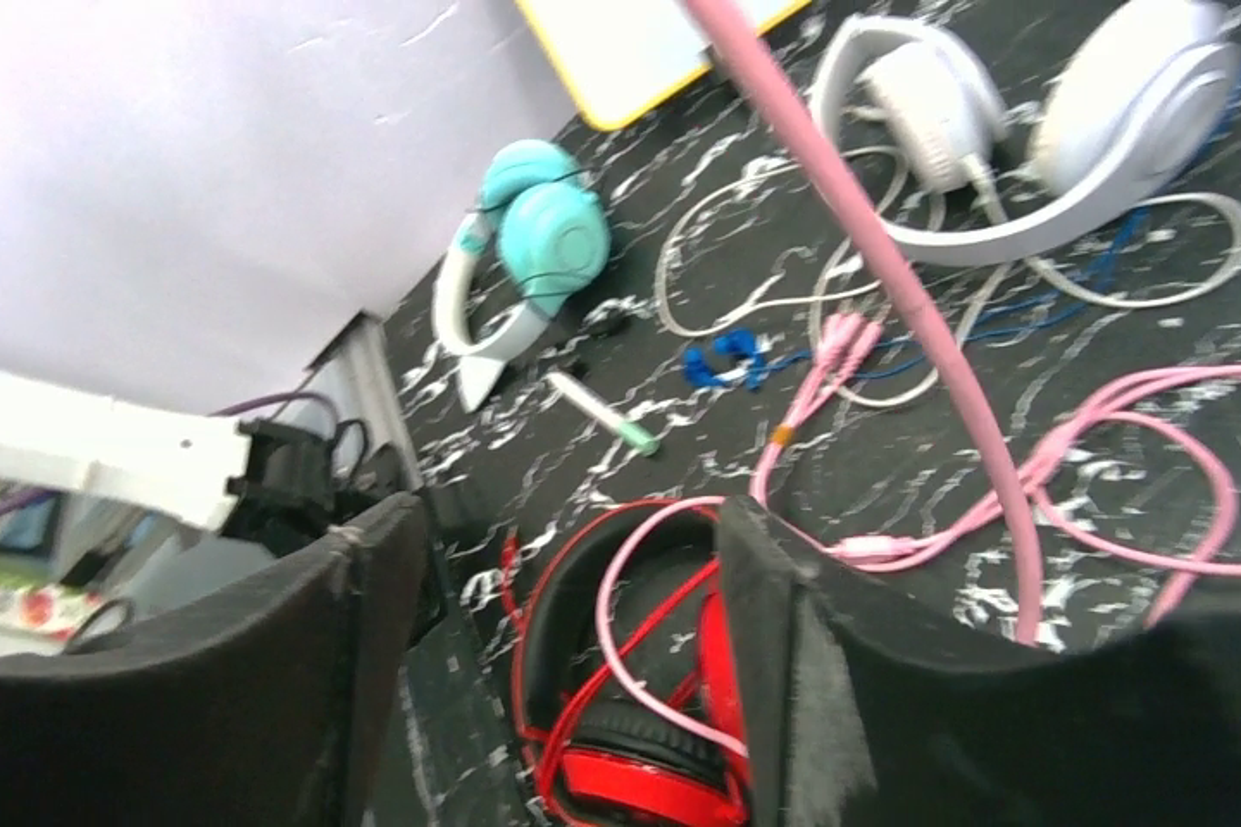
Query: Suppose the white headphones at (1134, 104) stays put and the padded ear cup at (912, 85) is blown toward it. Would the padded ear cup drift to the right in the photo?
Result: yes
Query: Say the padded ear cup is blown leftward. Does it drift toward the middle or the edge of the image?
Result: the middle
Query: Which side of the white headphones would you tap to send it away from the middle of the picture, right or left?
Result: left
